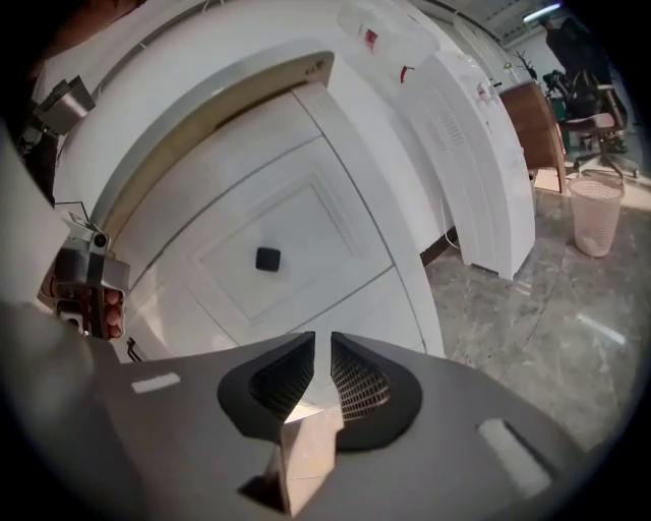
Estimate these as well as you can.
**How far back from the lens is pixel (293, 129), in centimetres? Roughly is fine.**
18 centimetres

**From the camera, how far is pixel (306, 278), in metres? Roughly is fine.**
0.22 metres

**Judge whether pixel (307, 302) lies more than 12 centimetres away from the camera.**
yes

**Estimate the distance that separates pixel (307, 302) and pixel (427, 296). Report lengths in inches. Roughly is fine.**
9 inches

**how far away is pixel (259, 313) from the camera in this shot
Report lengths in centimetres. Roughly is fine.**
22 centimetres

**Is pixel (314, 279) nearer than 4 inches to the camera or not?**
no

